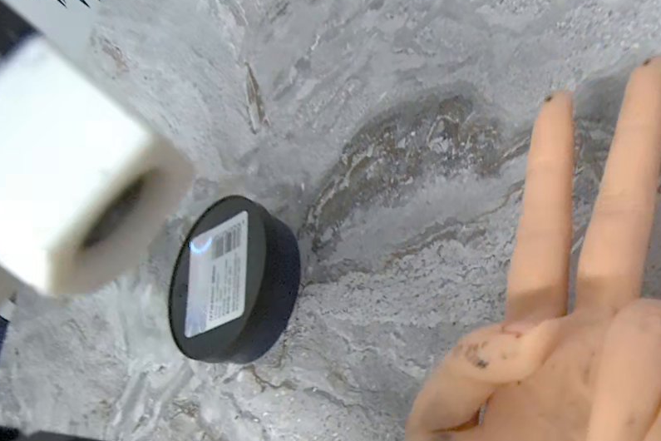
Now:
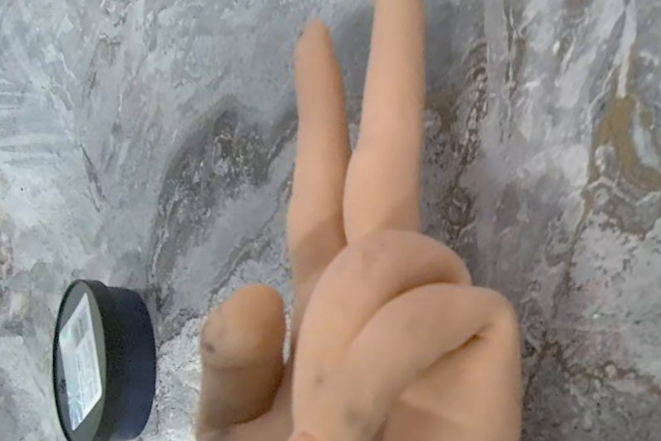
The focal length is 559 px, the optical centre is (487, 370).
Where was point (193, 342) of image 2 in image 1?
[354, 293]
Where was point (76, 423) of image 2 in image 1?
[192, 332]
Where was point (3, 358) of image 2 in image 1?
hidden
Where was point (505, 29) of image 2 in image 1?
out of view
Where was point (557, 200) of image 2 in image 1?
out of view
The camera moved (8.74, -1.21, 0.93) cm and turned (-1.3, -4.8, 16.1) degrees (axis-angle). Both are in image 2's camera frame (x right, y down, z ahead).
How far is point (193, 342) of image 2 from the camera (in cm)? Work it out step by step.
Match in image 1: (354, 293)
Lens distortion: small
Corrected for the turn = (354, 293) rotated by (1.3, 4.8, -16.1) degrees = (384, 315)
Disparity in x = 384 - 193 = 191 px
Pixels from centre = 384 - 487 = -103 px
Depth = (focal length * move right - pixels from centre * move ahead) / disparity = (559 * 8.74 - (-103) * 0.93) / 191 = (4885.66 - (-95.79)) / 191 = 4981.45 / 191 = 26.1 cm
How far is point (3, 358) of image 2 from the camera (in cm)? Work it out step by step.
Match in image 1: hidden, so can't triangulate
Depth: about 45.2 cm
